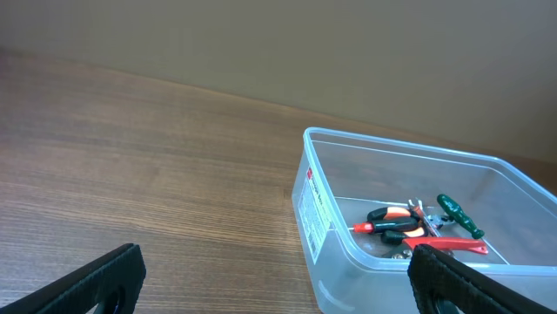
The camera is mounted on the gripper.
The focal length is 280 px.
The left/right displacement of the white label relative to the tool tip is 3.4 centimetres right.
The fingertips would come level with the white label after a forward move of 15.4 centimetres.
